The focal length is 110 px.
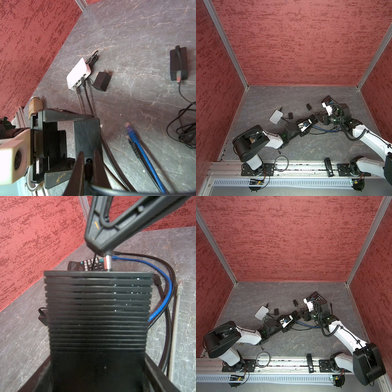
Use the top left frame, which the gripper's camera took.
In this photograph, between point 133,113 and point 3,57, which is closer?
point 133,113

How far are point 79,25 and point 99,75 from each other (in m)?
0.426

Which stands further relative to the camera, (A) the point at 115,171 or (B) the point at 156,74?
(B) the point at 156,74

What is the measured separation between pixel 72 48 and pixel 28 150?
19.84 inches

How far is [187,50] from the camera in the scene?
0.840 ft

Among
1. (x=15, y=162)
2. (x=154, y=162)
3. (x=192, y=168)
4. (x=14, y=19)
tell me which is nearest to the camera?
(x=15, y=162)

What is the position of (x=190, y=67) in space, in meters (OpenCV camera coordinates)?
(0.184, -0.058, 0.241)

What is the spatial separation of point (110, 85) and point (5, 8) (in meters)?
0.610

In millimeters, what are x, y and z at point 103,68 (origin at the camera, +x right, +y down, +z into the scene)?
(18, -95, 376)

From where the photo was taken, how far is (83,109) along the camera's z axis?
35.9 cm

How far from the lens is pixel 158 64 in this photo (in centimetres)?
27.9

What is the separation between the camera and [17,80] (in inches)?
23.61

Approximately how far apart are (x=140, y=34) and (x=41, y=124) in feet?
1.157

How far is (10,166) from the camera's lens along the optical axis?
0.314ft

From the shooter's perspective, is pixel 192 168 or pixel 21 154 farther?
pixel 192 168

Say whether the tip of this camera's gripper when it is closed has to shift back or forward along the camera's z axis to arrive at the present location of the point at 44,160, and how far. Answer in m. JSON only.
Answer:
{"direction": "forward", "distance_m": 0.078}

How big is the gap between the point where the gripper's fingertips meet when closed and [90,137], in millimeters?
21

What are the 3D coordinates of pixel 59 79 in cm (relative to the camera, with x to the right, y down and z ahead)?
(-19.0, -8.3, 51.4)

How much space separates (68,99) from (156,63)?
0.995ft

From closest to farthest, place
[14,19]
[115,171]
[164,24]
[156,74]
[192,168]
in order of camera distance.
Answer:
[192,168]
[115,171]
[156,74]
[164,24]
[14,19]

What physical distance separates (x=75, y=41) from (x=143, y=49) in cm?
37.8

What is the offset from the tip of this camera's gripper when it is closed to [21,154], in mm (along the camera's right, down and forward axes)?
(-72, 9, 17)

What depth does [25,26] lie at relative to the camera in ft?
1.762

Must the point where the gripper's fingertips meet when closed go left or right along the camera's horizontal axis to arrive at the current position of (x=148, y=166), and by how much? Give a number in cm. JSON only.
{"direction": "right", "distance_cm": 10.2}

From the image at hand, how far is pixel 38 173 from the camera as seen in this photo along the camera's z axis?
0.165m

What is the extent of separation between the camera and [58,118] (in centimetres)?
17.1

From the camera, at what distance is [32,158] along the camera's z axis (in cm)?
16.3
